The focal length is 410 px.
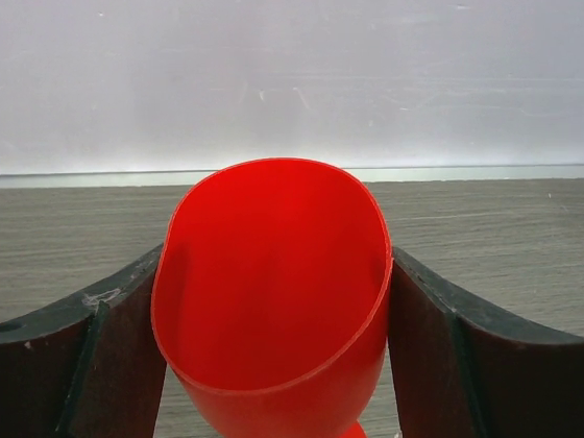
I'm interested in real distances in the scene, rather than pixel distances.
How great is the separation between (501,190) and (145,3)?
34.0 cm

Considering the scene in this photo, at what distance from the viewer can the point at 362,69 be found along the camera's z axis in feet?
1.00

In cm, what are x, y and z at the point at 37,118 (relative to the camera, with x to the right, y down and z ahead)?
(-20.3, -8.0, 31.6)

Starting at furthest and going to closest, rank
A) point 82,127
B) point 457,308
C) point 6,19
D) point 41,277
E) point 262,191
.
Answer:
1. point 82,127
2. point 41,277
3. point 6,19
4. point 262,191
5. point 457,308

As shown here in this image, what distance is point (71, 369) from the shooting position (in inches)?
2.80

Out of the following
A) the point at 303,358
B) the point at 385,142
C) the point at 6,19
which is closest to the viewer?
the point at 303,358

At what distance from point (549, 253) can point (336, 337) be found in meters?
0.28

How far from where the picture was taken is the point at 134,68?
0.940 ft

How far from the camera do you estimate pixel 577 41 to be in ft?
0.99

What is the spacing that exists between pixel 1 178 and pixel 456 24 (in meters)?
0.40

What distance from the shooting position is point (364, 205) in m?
0.14

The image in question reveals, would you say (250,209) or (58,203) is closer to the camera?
(250,209)

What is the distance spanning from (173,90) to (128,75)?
0.03 metres

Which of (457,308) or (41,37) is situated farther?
(41,37)

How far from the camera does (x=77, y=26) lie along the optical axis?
0.26 metres

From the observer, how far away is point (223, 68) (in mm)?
293

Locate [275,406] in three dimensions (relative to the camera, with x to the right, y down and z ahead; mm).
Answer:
(-4, 44, 97)

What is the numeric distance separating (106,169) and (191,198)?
0.27 meters

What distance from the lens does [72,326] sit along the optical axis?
2.93 inches

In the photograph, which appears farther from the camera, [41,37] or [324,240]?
[41,37]

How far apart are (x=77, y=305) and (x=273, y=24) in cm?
23.6

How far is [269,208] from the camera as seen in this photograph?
0.15m

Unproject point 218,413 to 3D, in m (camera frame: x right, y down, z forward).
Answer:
(-0.019, 0.049, 0.103)
